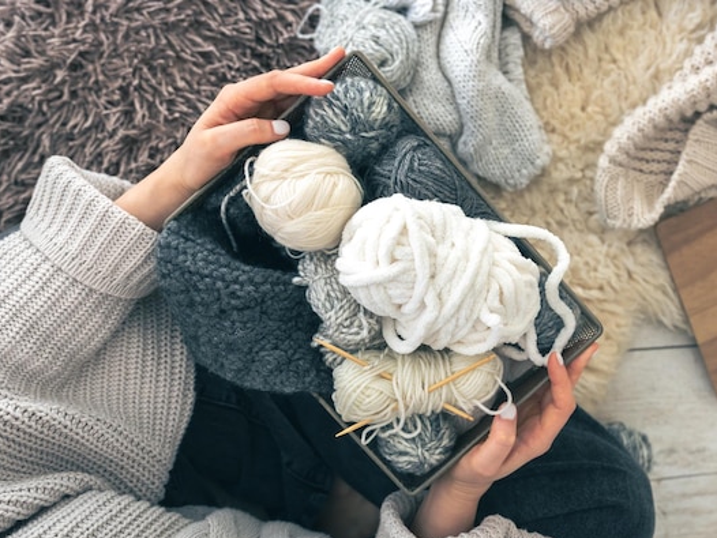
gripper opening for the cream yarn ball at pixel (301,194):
9.3 cm.
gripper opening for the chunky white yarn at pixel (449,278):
11.4 cm.
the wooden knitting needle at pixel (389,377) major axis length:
14.5 cm.
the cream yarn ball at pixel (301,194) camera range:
83.7 cm.
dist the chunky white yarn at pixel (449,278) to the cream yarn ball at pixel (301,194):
13.3 cm.
